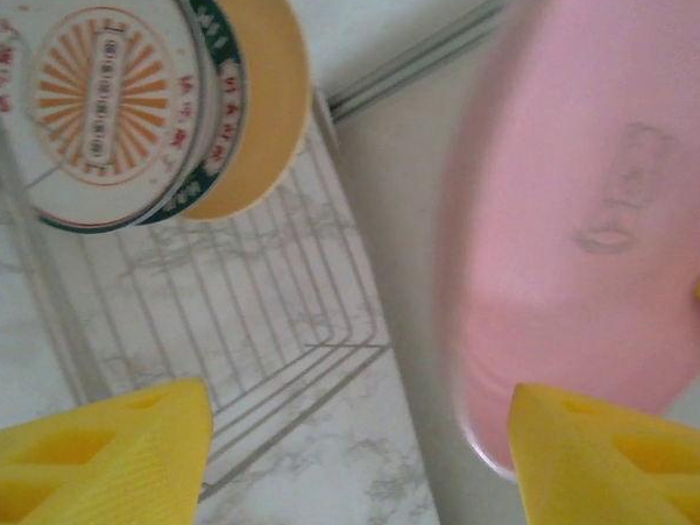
Input: Which of the orange motif @ column 96, row 97 and the point at column 115, row 370 is the camera farther from?
Output: point at column 115, row 370
Input: distance from camera to the yellow plate @ column 262, row 103 in centimetres? Leave out the unit.
Output: 32.1
Input: In this picture, how far from the camera is the point at column 327, row 141 in centimetres? Leave out the unit.
Output: 69.7
Input: Looking at this photo, what's the depth of the point at column 13, row 43 in centimetres? Leave out the unit.
Output: 30.4
Input: Is the point at column 78, row 442 or the point at column 678, row 169 the nearer one?
Output: point at column 78, row 442
Input: I want to know how far the point at column 150, row 253 is from the camera. [centimetres] Leave out the unit.
Output: 40.9
Input: Work out how far the point at column 432, row 101 is from the camera's viewpoint. [centimetres] Leave out the unit.
Output: 68.3
